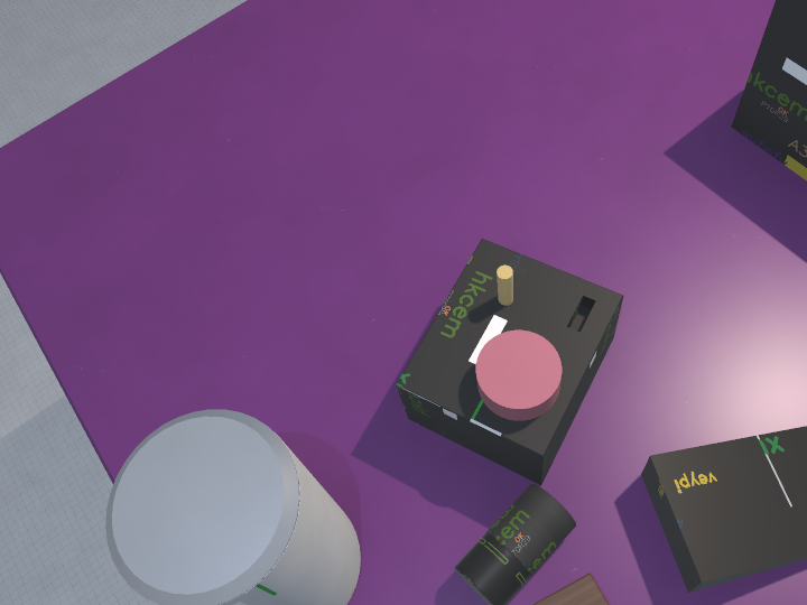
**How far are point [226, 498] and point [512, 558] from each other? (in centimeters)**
13.3

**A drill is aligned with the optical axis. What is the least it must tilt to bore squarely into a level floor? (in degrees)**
28

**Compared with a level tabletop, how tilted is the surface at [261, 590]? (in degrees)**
90

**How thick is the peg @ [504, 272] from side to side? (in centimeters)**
0.7

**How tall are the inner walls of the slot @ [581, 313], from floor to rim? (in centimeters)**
1.0

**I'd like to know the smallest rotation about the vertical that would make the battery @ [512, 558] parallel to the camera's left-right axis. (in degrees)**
45

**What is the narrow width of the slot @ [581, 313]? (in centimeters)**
0.6

